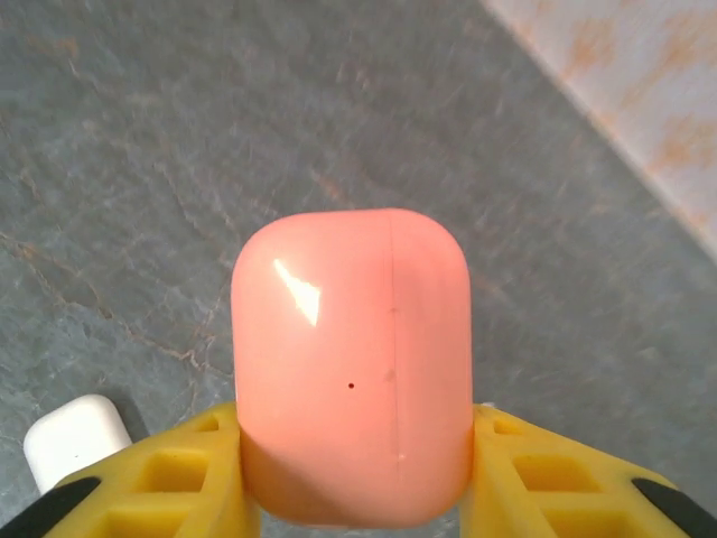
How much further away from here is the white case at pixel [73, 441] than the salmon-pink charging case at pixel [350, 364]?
6.1 in
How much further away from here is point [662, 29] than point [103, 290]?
5.1 in
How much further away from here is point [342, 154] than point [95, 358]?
4.2 in
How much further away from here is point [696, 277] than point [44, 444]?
7.4 in
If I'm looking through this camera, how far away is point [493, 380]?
12.6 in
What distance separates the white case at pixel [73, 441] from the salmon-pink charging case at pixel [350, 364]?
9.0 in
